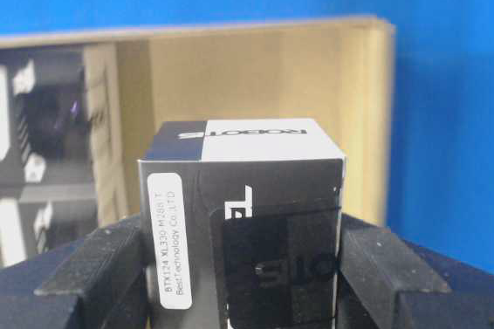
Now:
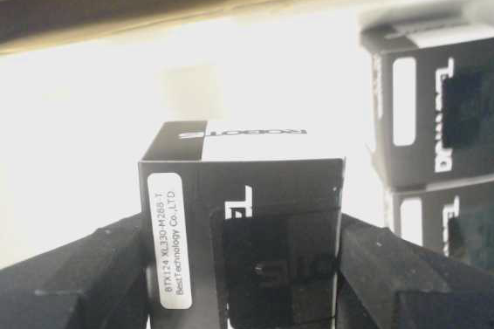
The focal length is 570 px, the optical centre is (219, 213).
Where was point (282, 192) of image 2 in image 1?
moved
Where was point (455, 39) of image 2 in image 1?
out of view
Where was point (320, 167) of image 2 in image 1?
moved
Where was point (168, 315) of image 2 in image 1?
moved
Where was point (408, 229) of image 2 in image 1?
out of view
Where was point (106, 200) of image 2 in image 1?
out of view
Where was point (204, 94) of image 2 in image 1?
out of view
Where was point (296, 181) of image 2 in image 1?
moved
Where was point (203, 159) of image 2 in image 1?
moved
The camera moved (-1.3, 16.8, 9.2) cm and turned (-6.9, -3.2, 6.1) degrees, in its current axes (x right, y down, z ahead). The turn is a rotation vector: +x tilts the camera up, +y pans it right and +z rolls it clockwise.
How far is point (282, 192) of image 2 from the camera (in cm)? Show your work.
Same point in image 1: it moved, so can't triangulate
Depth by eye ~ 12.7 cm
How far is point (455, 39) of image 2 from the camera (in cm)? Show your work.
Same point in image 1: out of view, so can't triangulate
Depth by eye ~ 21.0 cm
